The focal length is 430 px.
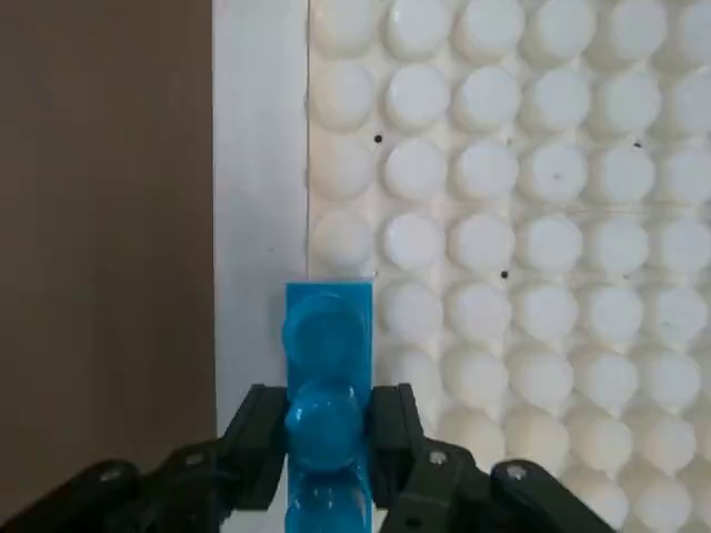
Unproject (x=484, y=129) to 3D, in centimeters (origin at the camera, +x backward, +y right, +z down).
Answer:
(-18.8, 5.5, -6.2)

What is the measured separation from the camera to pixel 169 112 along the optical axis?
0.669ft

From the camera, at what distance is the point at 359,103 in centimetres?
18.2

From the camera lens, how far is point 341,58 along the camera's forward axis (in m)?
0.183

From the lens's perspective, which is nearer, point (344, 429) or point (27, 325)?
point (344, 429)

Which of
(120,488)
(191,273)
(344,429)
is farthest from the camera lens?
(191,273)

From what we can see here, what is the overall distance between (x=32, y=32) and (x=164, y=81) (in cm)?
6.3

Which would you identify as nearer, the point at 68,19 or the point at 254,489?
the point at 254,489

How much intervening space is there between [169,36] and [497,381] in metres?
0.222

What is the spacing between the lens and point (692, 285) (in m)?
0.203

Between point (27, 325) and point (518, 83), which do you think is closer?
point (518, 83)

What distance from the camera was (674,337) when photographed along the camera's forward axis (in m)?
0.200

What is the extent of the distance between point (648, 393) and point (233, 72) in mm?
247

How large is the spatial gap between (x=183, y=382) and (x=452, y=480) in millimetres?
165

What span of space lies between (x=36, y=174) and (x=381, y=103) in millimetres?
169

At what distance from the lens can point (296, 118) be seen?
7.84 inches

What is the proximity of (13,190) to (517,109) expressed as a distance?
0.783 feet

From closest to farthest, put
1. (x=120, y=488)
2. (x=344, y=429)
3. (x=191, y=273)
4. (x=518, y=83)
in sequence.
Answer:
(x=120, y=488) → (x=344, y=429) → (x=518, y=83) → (x=191, y=273)

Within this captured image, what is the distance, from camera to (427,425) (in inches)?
7.80

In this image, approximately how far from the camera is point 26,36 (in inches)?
7.85

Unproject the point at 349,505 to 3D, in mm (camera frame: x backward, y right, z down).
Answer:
(-122, -3, 67)

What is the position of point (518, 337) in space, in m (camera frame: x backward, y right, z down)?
(-0.200, 0.074, 0.031)

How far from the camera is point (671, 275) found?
0.656 feet
